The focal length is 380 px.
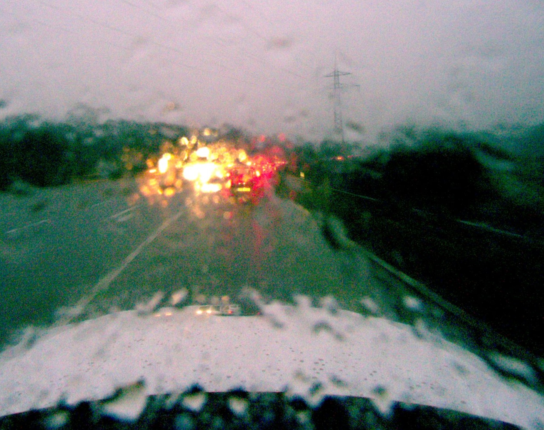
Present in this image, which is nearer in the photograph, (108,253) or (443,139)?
(108,253)

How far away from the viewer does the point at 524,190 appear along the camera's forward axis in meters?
11.4

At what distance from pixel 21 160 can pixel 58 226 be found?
18.5 metres

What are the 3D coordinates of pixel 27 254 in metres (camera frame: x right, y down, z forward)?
(-4.16, 0.68, 6.14)

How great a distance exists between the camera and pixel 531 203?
32.1 ft

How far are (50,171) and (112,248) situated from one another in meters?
23.4

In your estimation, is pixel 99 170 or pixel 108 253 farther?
pixel 99 170

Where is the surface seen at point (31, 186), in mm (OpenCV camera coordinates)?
(-15825, -1746, 23206)

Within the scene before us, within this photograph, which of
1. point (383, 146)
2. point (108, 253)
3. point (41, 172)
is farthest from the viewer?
point (41, 172)

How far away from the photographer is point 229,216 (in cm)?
1374

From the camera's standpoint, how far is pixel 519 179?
12.4 metres

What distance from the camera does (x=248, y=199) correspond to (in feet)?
45.1

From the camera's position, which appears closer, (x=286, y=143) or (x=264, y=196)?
(x=264, y=196)

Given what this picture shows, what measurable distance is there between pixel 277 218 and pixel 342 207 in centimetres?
247

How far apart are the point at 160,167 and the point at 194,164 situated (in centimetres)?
2394

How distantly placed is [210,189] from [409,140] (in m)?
9.68

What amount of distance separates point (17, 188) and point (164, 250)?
20957 mm

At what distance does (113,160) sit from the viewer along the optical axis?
1344 inches

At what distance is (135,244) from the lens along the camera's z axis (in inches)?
268

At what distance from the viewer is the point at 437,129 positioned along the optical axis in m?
15.8

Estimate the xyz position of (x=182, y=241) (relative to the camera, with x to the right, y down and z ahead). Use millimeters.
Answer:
(-1752, 502, 7319)

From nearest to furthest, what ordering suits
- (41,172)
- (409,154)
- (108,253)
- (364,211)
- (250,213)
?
(108,253)
(364,211)
(250,213)
(409,154)
(41,172)

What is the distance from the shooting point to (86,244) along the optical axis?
22.7ft
